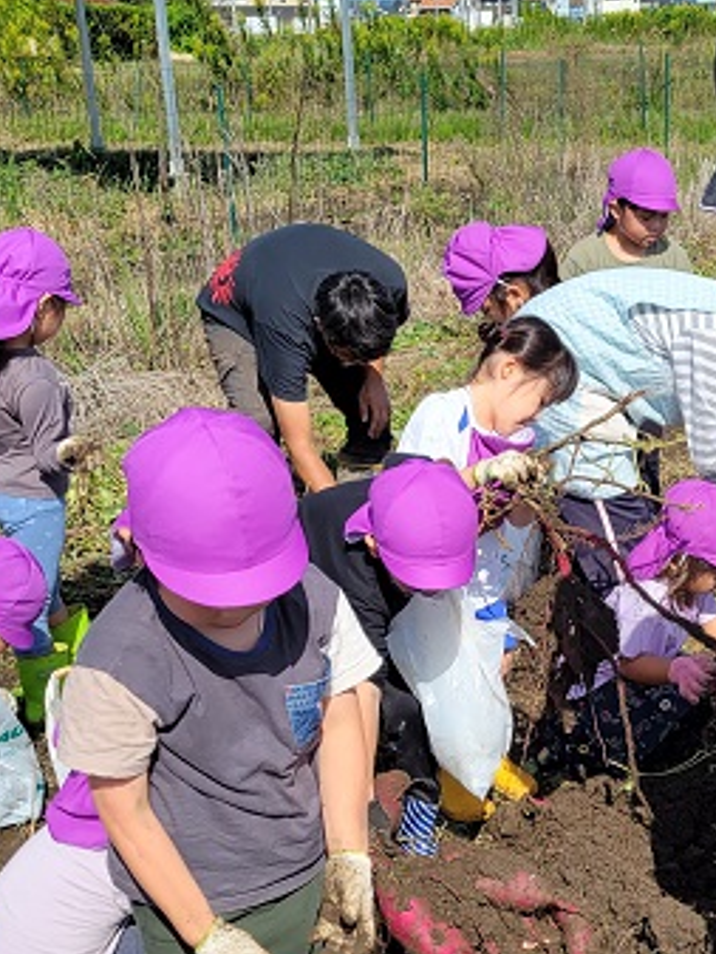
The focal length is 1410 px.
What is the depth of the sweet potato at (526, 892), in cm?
297.3
